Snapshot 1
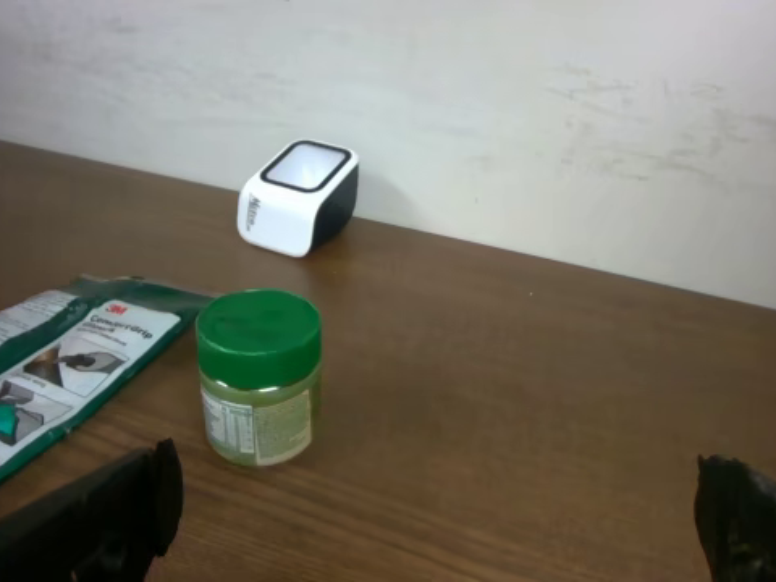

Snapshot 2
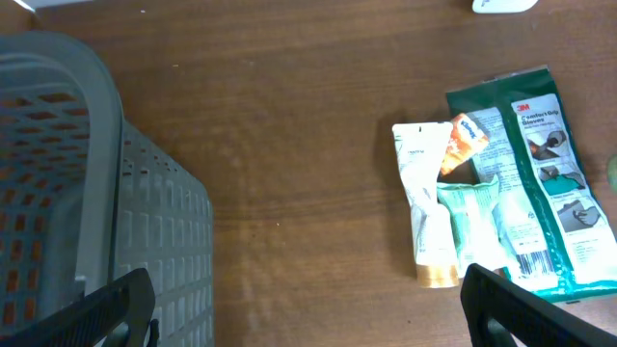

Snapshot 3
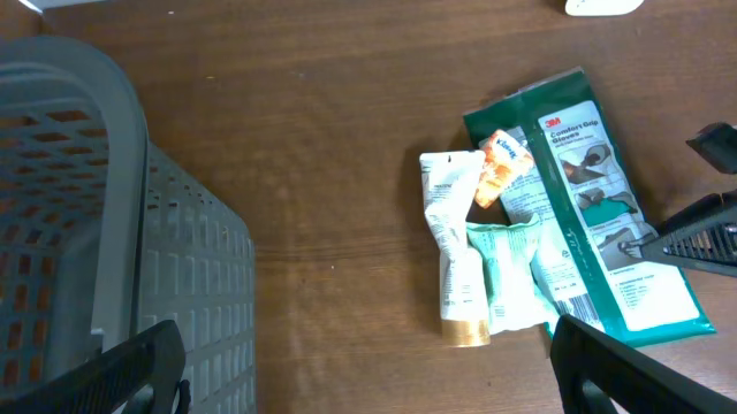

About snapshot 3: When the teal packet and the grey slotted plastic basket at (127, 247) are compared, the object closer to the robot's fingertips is the grey slotted plastic basket.
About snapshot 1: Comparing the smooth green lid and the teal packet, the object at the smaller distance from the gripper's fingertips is the smooth green lid.
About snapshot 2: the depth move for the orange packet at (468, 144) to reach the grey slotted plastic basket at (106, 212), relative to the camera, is closer
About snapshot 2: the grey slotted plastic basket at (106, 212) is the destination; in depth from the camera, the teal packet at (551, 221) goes closer
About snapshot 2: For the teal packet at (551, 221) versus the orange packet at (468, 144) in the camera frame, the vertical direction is down.
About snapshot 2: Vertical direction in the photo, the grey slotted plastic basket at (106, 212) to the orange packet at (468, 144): up.
